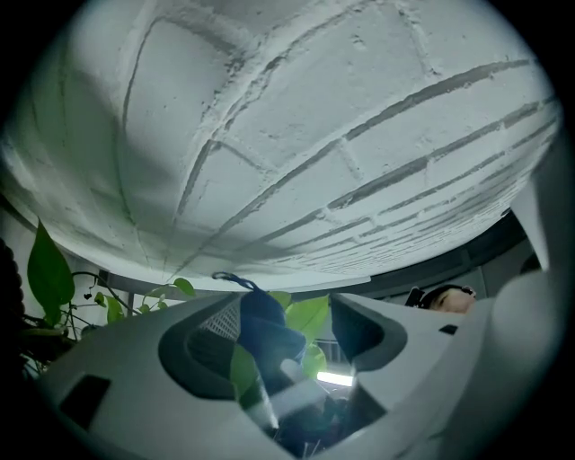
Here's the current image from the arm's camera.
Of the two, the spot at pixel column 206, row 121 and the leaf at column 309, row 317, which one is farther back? the leaf at column 309, row 317
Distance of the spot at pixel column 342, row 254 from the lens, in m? ~0.362 m
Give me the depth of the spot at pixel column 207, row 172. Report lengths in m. ~0.098 m
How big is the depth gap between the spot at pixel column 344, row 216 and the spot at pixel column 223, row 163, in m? ~0.085 m
